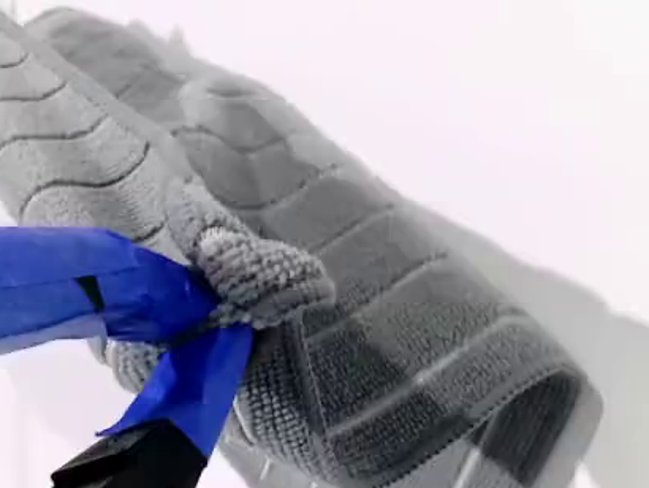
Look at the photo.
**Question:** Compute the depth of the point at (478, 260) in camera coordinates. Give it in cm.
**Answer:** 20.7

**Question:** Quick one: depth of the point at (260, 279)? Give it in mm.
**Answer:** 132

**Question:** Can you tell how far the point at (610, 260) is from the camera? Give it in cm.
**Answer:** 17.7

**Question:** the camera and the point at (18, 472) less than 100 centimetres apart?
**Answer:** yes

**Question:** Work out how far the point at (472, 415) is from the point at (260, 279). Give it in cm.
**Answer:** 5.7

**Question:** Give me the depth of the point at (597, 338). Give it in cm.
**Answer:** 18.0

